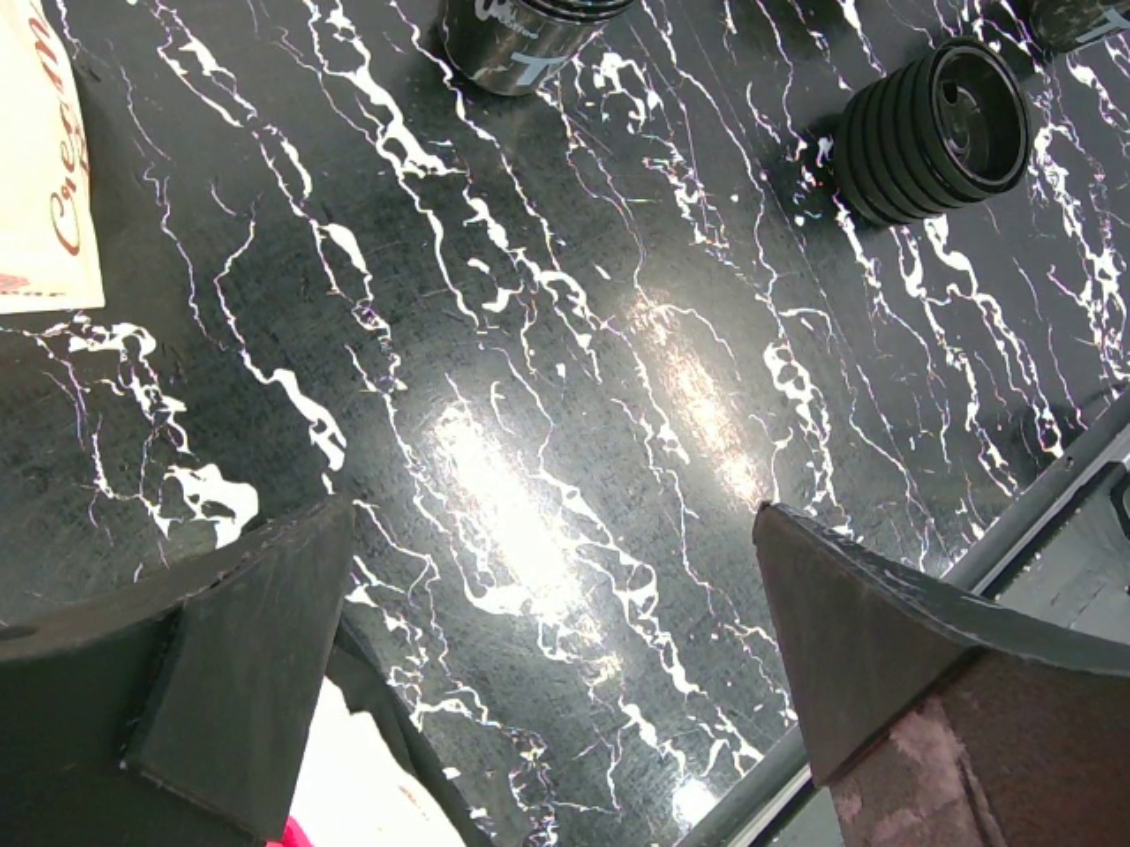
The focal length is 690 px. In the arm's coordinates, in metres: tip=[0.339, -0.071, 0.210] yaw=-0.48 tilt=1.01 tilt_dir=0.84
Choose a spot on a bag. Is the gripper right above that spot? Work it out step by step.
Bag: pixel (48, 251)
Going straight down, the gripper lands at: (411, 503)
Error right in the image ≈ -0.133 m
Error up in the image ≈ 0.085 m
Image right, in the arm's axes = (cos(yaw), sin(yaw)) = (cos(-0.48), sin(-0.48)) = (0.887, -0.462)
Image up, in the arm's axes = (-sin(yaw), cos(yaw)) = (0.462, 0.887)
Move = error right × image right + error up × image up = -0.133 × (0.887, -0.462) + 0.085 × (0.462, 0.887) = (-0.079, 0.137) m
Goal = tip + move = (0.339, -0.071) + (-0.079, 0.137) = (0.260, 0.066) m
Length of the move = √((-0.079)² + 0.137²) = 0.158 m
Lined up (within 0.02 m)? 0.158 ≥ 0.02, so no
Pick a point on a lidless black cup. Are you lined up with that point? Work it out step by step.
Lidless black cup: pixel (936, 136)
Going straight down, the gripper lands at: (411, 503)
Error right in the image ≈ 0.258 m
Error up in the image ≈ 0.197 m
Image right, in the arm's axes = (cos(yaw), sin(yaw)) = (cos(-0.48), sin(-0.48)) = (0.887, -0.462)
Image up, in the arm's axes = (-sin(yaw), cos(yaw)) = (0.462, 0.887)
Move = error right × image right + error up × image up = 0.258 × (0.887, -0.462) + 0.197 × (0.462, 0.887) = (0.320, 0.056) m
Goal = tip + move = (0.339, -0.071) + (0.320, 0.056) = (0.659, -0.015) m
Length of the move = √(0.320² + 0.056²) = 0.325 m
Lined up (within 0.02 m)? 0.325 ≥ 0.02, so no
